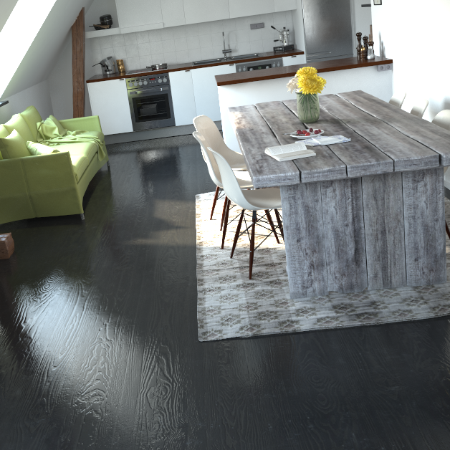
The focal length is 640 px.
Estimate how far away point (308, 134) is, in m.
3.841
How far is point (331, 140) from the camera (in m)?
3.648
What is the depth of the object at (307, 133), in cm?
385.8
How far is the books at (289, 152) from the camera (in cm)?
347.2
